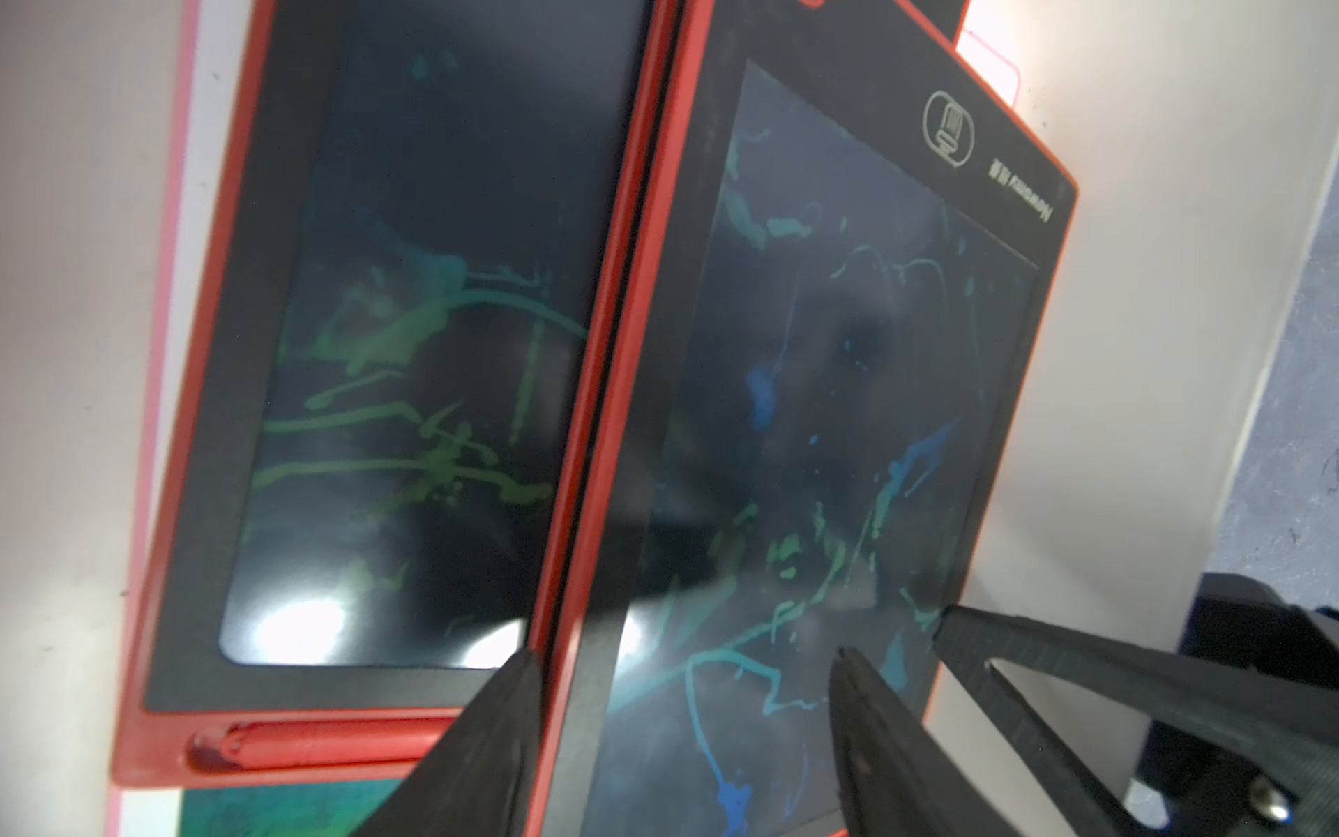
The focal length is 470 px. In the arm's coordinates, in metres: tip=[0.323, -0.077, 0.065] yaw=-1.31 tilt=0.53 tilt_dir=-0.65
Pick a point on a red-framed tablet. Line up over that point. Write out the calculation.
Red-framed tablet: pixel (858, 213)
Spot straight below the gripper: (635, 617)
Offset right in the picture ≈ 0.058 m
Offset up in the picture ≈ 0.093 m
Picture right, in the arm's axes = (cos(yaw), sin(yaw)) = (cos(-1.31), sin(-1.31)) = (0.258, -0.966)
Picture up, in the arm's axes = (-sin(yaw), cos(yaw)) = (0.966, 0.258)
Move = offset right * picture right + offset up * picture up = 0.058 * (0.258, -0.966) + 0.093 * (0.966, 0.258) = (0.105, -0.032) m
Goal = tip + move = (0.323, -0.077) + (0.105, -0.032) = (0.428, -0.109) m
Distance to move = sqrt(0.105^2 + (-0.032)^2) = 0.110 m
Lined up already (within 0.02 m)? 0.110 >= 0.02, so no
